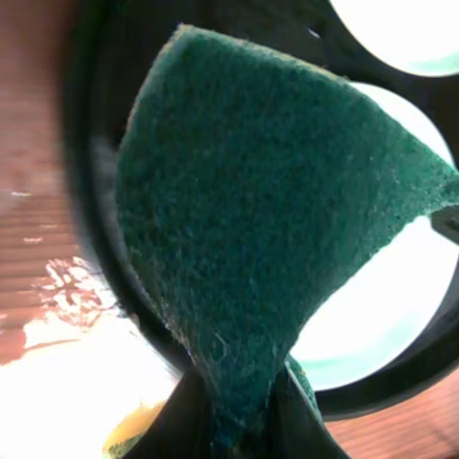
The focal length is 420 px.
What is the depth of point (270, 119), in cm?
6.8
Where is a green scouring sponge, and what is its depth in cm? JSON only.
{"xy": [278, 179], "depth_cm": 6.8}
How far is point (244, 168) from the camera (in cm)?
6.8
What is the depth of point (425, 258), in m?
0.290
